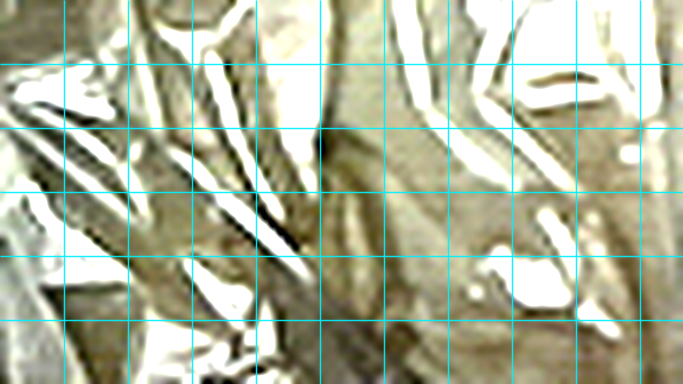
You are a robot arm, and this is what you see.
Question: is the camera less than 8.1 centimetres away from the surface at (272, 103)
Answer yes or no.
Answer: No

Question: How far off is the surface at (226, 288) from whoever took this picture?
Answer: 15.0 centimetres

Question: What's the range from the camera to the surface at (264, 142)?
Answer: 14.9 centimetres

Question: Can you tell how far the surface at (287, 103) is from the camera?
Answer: 14.8 centimetres

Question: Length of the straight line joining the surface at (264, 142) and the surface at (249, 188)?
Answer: 1.0 centimetres

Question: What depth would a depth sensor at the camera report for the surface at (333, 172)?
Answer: 14.7 centimetres

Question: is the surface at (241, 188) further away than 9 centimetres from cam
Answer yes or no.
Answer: Yes

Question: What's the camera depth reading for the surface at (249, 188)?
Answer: 15.1 centimetres

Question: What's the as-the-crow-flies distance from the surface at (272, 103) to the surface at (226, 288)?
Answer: 4.0 centimetres

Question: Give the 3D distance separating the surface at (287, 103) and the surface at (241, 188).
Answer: 2.0 centimetres

